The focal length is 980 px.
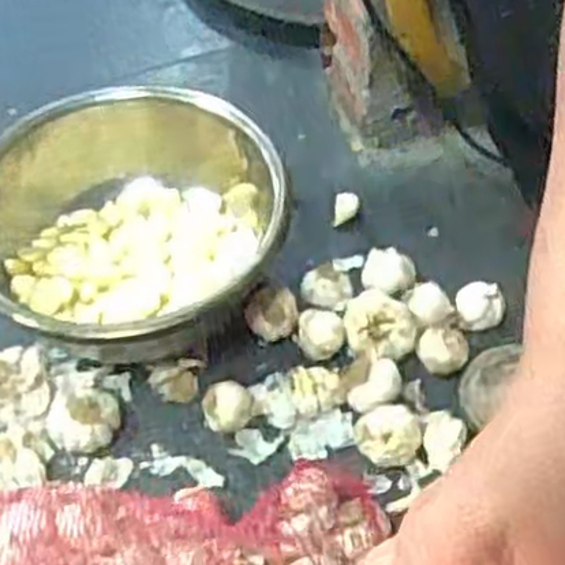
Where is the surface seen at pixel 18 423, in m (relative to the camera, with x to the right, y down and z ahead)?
(-0.211, 0.113, 0.789)

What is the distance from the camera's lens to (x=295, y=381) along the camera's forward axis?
79.2cm

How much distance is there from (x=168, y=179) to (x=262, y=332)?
0.700ft

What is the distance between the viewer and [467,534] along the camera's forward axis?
31.2cm

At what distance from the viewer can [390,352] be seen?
79.6 cm

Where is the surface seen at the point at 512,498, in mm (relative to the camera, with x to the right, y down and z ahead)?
(73, 69, 304)

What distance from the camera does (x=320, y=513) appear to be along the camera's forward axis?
2.260 ft

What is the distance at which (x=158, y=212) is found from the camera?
907 millimetres

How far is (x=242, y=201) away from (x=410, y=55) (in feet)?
0.669

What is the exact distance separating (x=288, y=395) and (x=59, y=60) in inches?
31.38

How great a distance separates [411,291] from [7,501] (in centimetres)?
35.8

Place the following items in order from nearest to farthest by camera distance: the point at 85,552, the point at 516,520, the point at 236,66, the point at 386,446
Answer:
the point at 516,520, the point at 85,552, the point at 386,446, the point at 236,66

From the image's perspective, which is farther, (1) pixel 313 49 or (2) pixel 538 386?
(1) pixel 313 49

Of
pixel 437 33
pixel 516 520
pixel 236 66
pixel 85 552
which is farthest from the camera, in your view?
pixel 236 66

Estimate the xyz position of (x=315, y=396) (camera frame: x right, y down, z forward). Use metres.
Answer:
(0.027, 0.091, 0.774)

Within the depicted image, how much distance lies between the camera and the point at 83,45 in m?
1.399

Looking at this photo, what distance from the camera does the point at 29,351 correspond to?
0.824m

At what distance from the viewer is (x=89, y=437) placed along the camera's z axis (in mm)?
765

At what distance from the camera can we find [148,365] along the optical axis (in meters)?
0.814

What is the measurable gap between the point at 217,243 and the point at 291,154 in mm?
166

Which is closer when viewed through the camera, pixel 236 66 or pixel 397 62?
pixel 397 62

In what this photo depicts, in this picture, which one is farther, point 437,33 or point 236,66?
point 236,66

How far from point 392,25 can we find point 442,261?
22.0cm
